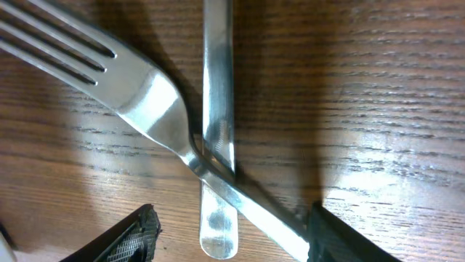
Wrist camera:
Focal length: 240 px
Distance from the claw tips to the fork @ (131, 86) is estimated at 6.2 cm.
